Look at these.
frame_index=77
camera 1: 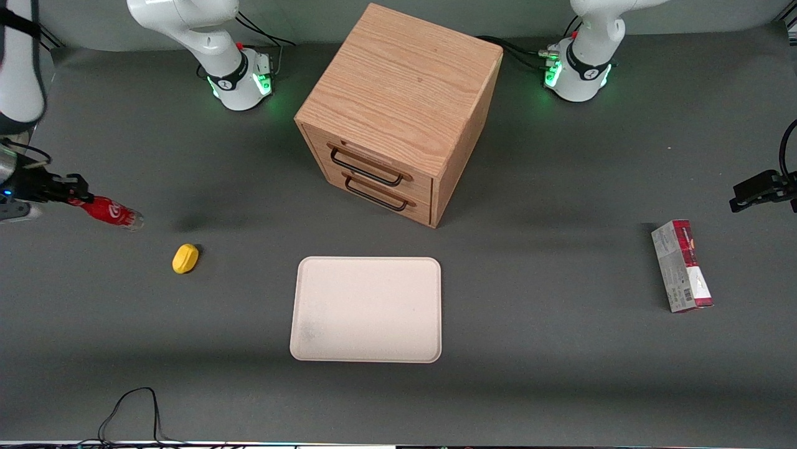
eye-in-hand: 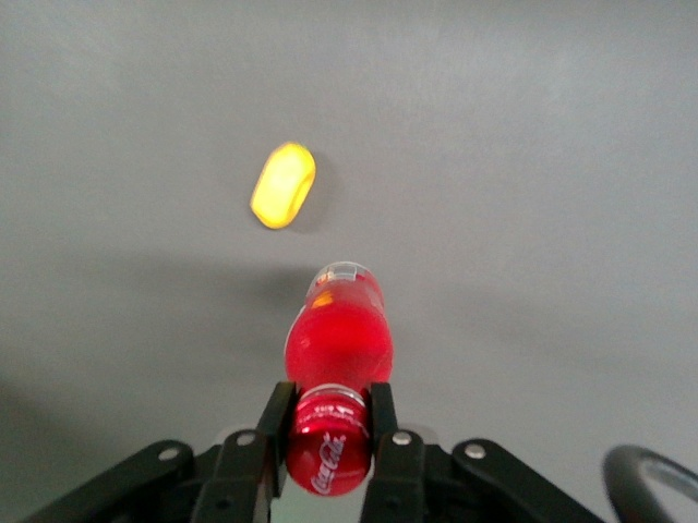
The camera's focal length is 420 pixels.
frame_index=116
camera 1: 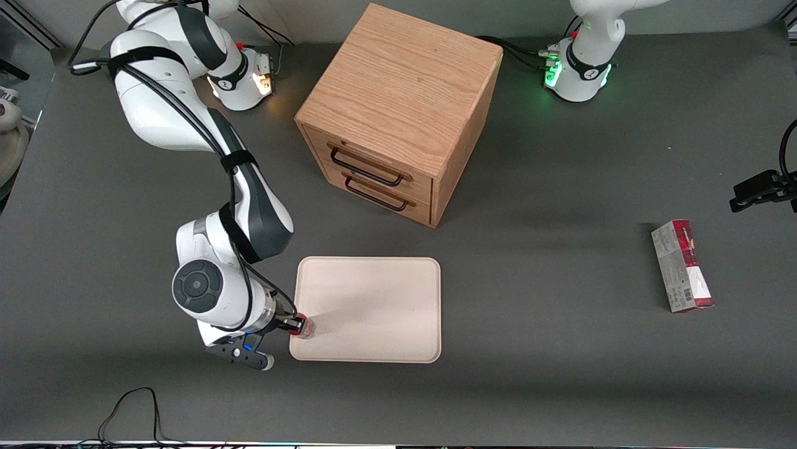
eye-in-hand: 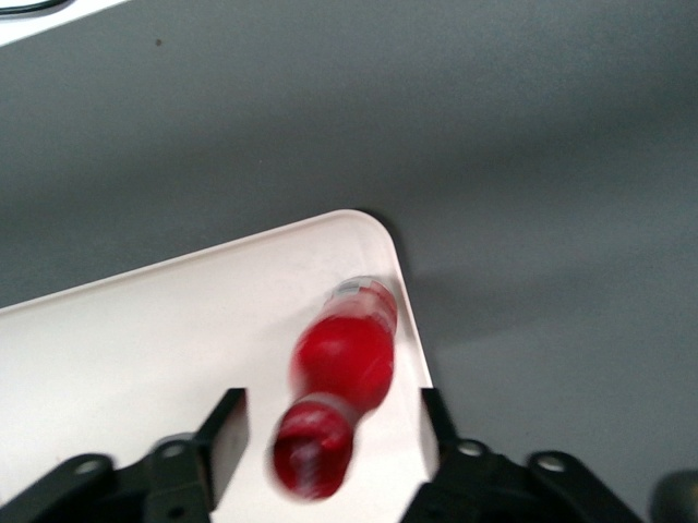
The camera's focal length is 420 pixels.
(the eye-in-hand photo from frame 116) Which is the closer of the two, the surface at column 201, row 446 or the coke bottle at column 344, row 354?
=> The surface at column 201, row 446
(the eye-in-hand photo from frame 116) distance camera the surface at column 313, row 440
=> 137 millimetres
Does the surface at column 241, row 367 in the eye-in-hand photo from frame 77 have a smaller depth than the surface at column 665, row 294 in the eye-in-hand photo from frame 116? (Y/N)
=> N
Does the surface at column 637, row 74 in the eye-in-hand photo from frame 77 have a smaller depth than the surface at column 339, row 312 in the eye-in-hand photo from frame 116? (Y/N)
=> N
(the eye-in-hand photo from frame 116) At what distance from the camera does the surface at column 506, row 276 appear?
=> 303 millimetres
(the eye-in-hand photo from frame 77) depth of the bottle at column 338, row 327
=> 171 millimetres
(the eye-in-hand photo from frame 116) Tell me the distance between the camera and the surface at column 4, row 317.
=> 322 millimetres
